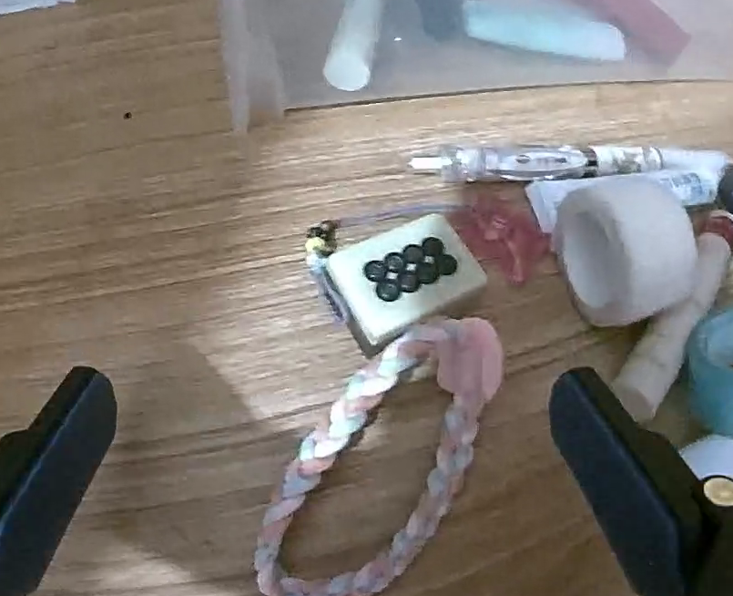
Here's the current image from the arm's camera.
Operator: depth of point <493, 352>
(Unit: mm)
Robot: Roughly 131 millimetres.
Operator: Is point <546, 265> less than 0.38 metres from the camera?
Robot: yep
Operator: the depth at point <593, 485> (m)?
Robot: Looks like 0.092 metres.
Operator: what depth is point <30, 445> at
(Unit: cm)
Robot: It's 7.7 centimetres away.
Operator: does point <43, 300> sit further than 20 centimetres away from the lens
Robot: nope
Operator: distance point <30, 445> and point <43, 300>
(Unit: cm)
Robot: 7.5 centimetres or so.
